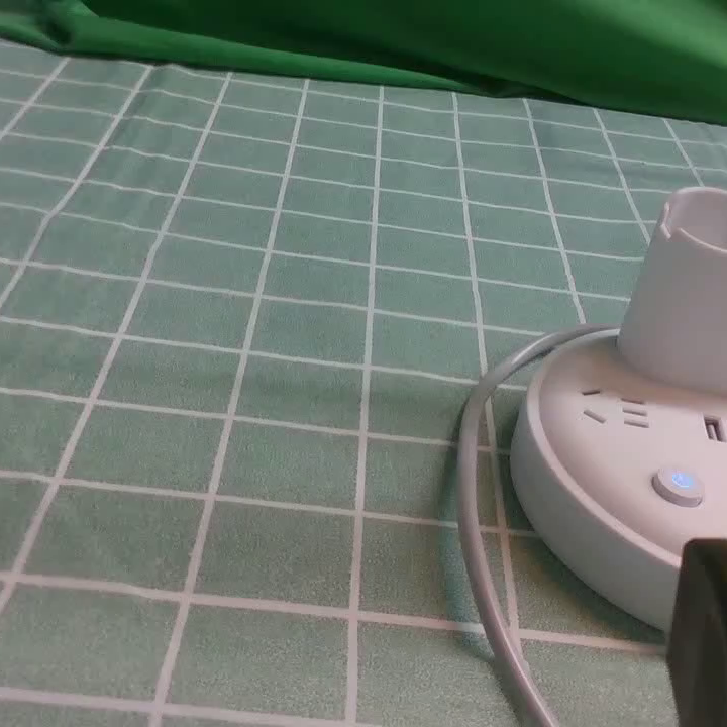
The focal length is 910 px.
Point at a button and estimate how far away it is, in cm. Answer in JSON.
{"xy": [678, 486], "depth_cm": 28.3}
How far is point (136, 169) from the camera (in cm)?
48.2
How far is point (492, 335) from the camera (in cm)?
40.1
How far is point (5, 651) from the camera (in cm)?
25.0
